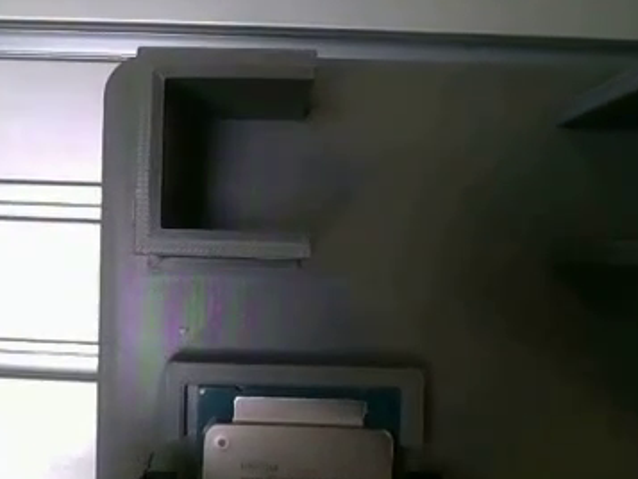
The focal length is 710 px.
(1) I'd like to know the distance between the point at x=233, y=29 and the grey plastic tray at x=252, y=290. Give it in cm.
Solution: 6.4 cm
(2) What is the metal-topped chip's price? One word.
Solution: Unknown
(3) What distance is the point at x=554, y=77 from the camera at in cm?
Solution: 17.5 cm
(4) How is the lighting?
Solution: It is uneven, with a very bright left edge and a dim right side.
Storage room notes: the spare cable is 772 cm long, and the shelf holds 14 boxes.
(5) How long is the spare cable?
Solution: The spare cable is 772 cm long.
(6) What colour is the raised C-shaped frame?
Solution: Dark grey
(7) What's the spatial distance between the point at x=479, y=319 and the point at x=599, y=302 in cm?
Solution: 2.9 cm
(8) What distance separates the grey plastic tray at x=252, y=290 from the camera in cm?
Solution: 16.7 cm
